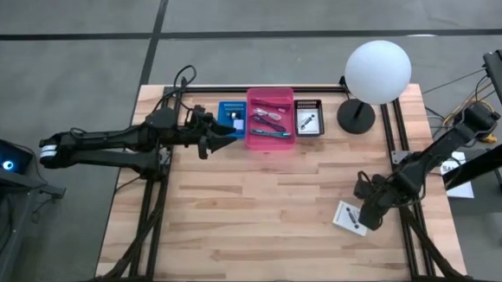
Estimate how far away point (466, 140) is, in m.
0.678
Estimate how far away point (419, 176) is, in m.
0.720
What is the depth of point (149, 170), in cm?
90.4
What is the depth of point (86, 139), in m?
0.717
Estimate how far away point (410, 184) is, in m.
0.726
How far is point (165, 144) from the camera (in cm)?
76.6
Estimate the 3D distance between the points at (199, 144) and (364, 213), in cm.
53.8
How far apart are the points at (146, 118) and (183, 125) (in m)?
0.108
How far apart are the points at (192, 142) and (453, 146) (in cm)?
68.3
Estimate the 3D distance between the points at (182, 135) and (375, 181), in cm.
63.1
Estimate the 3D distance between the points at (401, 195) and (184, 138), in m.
0.613
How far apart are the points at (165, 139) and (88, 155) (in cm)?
25.2
